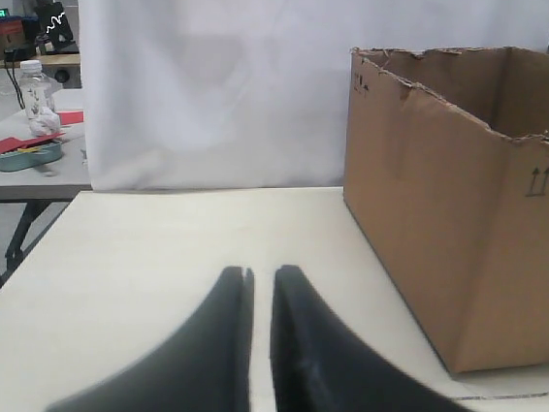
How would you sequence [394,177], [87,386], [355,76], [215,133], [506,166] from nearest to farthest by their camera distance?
1. [506,166]
2. [87,386]
3. [394,177]
4. [355,76]
5. [215,133]

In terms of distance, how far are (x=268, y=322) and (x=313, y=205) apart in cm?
56.0

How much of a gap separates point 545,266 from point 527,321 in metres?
0.049

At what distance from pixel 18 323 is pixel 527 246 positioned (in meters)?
0.435

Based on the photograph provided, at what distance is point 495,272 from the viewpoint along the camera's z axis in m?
0.331

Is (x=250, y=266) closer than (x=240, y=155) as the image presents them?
Yes

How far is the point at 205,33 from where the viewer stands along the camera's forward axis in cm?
60.6

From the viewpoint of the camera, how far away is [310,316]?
90 mm

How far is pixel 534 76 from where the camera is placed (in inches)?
22.08

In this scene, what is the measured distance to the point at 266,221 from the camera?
0.617 meters

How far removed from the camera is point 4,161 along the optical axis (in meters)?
0.832

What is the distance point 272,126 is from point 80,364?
39.3cm

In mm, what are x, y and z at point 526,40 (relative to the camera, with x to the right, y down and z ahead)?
(326, -215, 626)

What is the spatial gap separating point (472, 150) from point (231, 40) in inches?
15.27

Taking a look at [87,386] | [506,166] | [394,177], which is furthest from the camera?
[394,177]

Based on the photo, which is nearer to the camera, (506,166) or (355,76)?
(506,166)

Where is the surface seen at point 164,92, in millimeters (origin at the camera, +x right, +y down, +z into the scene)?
(-149, -153, 639)

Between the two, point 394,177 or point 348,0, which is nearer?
point 394,177

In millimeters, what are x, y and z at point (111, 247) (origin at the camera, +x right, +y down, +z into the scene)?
(-196, 50, 572)

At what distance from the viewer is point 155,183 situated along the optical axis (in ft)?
2.315

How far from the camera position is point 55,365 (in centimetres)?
40.0

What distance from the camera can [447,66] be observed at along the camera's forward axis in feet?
1.950

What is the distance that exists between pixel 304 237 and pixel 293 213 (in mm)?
65
